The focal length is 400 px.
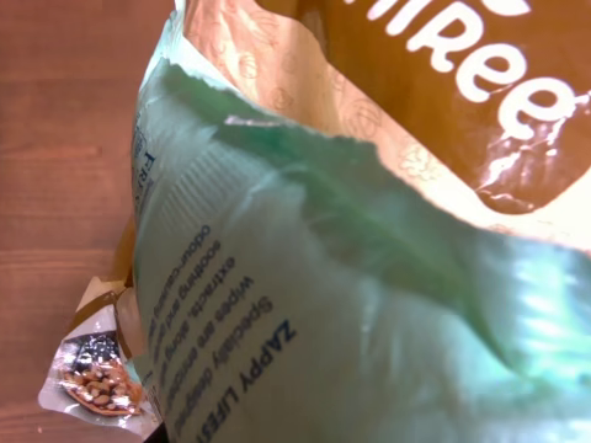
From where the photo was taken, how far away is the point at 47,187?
0.437 m

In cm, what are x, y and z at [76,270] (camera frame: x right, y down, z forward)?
(-24.9, 5.5, 43.4)

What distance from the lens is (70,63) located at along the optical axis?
1.521ft

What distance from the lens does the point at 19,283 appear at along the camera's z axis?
417 mm

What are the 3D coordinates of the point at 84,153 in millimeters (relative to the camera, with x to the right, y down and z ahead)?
(-251, -81, 454)

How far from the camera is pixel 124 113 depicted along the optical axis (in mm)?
472

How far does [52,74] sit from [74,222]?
183 millimetres

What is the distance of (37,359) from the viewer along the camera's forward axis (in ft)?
1.352

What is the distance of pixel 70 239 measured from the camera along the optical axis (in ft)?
1.434

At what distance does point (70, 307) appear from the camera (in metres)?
0.428

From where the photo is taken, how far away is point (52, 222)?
1.425 feet

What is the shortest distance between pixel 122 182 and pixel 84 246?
0.283 ft

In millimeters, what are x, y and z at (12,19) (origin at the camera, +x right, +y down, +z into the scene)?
(-342, -246, 452)

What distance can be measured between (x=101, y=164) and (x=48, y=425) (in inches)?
11.64

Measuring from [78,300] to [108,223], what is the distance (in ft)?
0.308

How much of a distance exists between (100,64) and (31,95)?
0.089 metres

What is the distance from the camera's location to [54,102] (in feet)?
1.484
